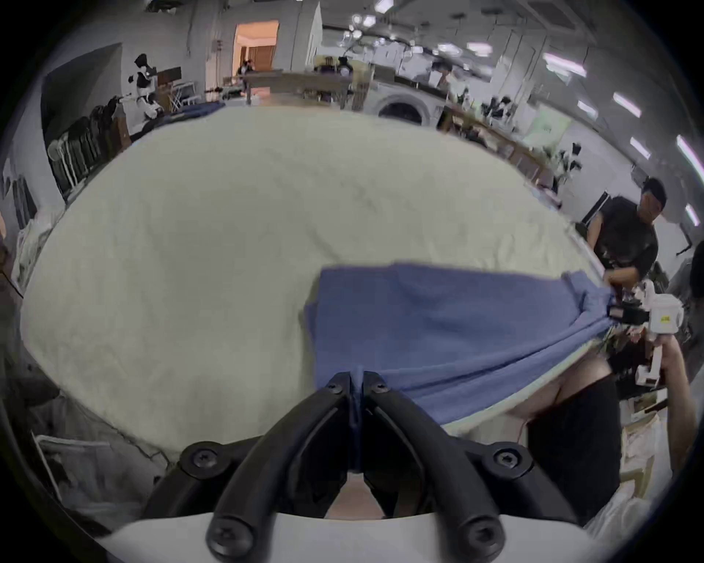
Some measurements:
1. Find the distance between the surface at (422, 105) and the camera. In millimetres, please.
1098
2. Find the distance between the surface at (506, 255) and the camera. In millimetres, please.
289
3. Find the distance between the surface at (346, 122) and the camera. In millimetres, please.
576
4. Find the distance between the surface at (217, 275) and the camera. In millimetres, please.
173
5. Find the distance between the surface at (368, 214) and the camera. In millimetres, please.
265
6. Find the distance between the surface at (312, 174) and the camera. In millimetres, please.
303
